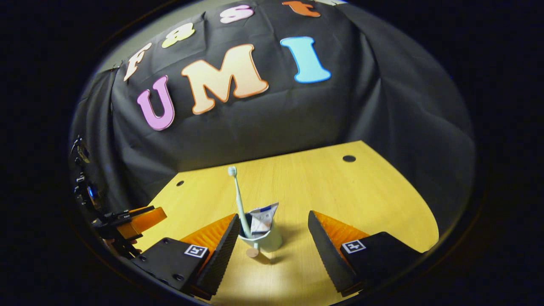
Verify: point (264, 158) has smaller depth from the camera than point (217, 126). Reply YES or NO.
NO
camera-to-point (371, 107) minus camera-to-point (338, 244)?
How much farther point (371, 107) is than point (338, 244) from the camera: 42.5 cm.
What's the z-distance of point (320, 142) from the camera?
The distance between the lens and point (320, 142) is 59.9 cm.
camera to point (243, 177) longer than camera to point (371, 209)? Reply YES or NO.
YES
